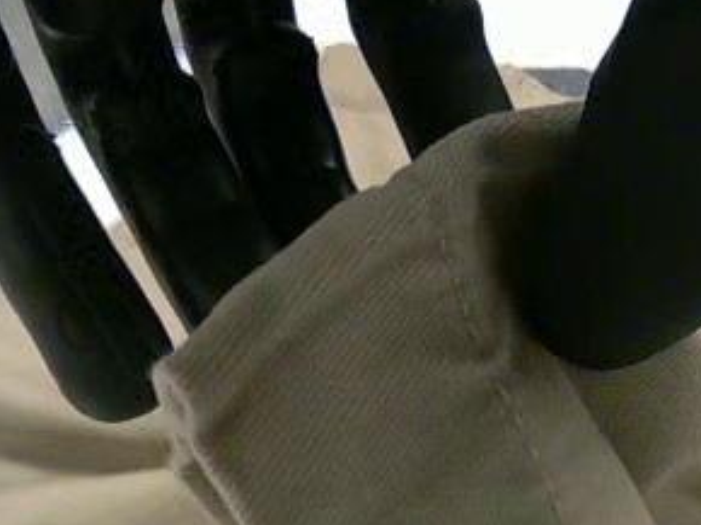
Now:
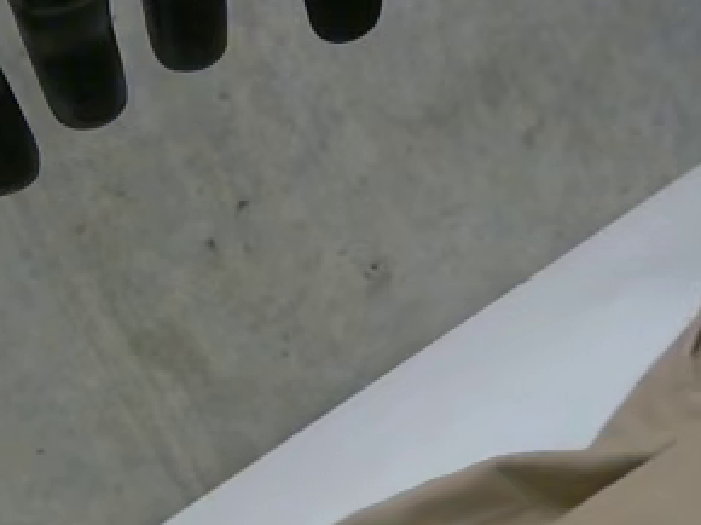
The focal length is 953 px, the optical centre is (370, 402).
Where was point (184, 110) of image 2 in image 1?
out of view
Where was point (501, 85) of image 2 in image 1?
out of view
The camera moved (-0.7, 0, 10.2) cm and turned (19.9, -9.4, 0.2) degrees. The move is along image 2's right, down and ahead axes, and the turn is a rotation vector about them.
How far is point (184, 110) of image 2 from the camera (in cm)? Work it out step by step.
Same point in image 1: out of view, so can't triangulate
Estimated depth: about 67.7 cm
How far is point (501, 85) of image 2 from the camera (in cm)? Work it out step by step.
Same point in image 1: out of view, so can't triangulate
Estimated depth: about 81.8 cm
